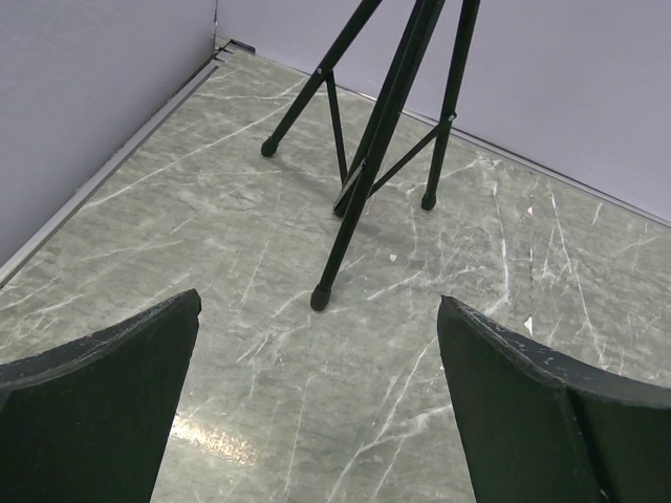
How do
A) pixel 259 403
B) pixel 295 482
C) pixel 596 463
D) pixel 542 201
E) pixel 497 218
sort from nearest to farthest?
pixel 596 463, pixel 295 482, pixel 259 403, pixel 497 218, pixel 542 201

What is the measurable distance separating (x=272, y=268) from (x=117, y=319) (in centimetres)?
15.1

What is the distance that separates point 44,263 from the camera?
0.376 meters

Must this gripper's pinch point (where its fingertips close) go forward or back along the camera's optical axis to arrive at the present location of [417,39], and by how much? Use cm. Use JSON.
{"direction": "forward", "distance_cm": 13.7}

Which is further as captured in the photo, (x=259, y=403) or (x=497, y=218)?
(x=497, y=218)

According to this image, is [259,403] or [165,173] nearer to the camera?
[259,403]

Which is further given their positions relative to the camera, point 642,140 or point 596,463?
point 642,140

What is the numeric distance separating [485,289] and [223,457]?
1.107 feet

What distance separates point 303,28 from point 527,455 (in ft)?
2.183

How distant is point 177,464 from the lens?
0.315 metres

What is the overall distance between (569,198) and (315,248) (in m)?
0.434

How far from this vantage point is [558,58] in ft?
1.826

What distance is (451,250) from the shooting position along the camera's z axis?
0.510 metres

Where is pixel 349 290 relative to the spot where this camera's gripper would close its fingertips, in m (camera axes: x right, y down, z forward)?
(0.023, 0.022, 0.292)

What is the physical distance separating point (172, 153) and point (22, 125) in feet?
0.501

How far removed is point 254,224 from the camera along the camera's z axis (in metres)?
0.459

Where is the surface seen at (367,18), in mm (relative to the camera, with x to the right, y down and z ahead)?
(27, -193, 333)

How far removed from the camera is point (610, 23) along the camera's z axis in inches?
20.15

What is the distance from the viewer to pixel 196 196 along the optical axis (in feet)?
1.513

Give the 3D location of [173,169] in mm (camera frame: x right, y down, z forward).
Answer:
(-187, -99, 475)

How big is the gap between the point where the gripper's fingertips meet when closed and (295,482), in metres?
0.244

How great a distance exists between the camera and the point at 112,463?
9.2 centimetres

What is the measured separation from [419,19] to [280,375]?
0.306 metres

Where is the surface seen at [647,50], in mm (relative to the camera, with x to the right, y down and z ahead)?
(401, -260, 520)

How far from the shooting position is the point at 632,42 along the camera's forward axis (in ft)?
1.702

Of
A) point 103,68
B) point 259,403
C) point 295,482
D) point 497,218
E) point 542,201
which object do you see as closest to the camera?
point 295,482

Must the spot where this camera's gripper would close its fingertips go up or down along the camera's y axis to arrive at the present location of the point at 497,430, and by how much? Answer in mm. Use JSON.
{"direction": "down", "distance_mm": 23}
